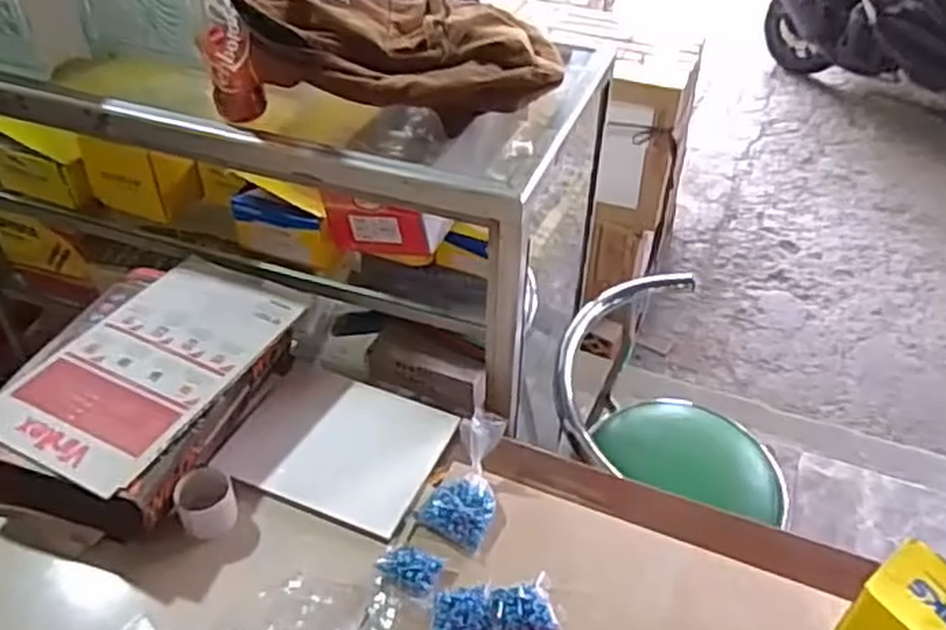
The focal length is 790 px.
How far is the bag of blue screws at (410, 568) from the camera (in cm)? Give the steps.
Endpoints: (376, 568), (444, 568)
Actual size ≈ 7.5 cm
Size in pixels = 444 - 376 = 68 px
Distance = focal length * actual size / size in pixels = 790 * 7.5 / 68 = 87.1 cm
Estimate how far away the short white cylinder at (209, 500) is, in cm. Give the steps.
Endpoints: (206, 467), (206, 541)
Actual size ≈ 8.4 cm
Size in pixels = 541 - 467 = 74 px
Distance = focal length * actual size / size in pixels = 790 * 8.4 / 74 = 89.7 cm
